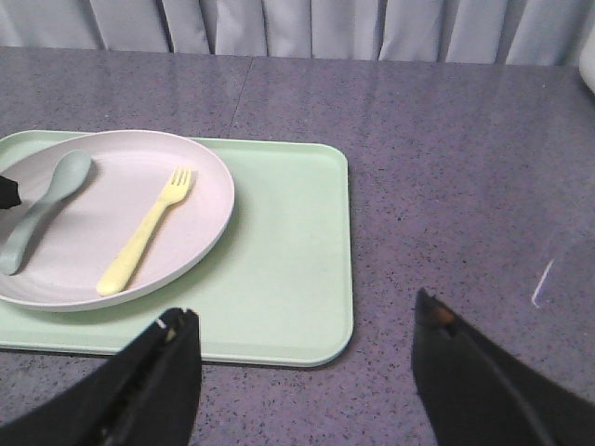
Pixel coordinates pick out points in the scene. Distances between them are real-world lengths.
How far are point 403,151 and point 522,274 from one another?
191 mm

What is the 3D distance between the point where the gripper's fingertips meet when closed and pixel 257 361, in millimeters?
210

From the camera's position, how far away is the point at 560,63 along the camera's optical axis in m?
0.69

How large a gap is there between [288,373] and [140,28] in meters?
0.59

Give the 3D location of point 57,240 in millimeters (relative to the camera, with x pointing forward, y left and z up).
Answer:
(404, 208, -25)

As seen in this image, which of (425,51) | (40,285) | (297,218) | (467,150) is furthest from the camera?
(425,51)

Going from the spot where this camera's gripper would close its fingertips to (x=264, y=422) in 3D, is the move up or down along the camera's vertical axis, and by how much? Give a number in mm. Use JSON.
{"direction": "down", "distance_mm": 100}

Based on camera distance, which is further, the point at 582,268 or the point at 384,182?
the point at 384,182

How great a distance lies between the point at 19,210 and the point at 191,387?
1.290 ft

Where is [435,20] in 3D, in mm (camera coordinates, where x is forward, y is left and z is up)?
(656, -200, 272)

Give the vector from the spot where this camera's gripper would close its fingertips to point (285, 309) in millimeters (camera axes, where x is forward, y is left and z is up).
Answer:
(232, 10, -43)

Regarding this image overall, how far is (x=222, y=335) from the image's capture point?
1.091 feet

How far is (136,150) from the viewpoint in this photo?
1.612 feet

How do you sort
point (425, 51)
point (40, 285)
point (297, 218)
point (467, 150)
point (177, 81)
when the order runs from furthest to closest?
point (425, 51) > point (177, 81) > point (467, 150) > point (297, 218) > point (40, 285)

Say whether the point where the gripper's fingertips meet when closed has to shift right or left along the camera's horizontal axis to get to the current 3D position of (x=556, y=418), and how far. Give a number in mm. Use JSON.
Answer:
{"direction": "right", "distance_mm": 34}

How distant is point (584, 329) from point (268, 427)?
24.1 centimetres

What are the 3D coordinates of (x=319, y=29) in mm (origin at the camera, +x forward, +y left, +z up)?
(682, -37, 271)

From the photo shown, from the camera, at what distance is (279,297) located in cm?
35.8

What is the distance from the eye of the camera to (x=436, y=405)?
10.0 centimetres

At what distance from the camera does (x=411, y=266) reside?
0.39 m

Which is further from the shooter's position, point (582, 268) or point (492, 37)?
point (492, 37)

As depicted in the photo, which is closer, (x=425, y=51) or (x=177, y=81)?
(x=177, y=81)

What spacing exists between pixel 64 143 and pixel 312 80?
336mm

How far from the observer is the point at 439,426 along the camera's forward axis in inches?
3.91

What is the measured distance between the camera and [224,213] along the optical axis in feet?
1.35

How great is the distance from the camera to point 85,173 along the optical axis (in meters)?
0.46

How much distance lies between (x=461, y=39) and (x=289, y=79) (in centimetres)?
25.8
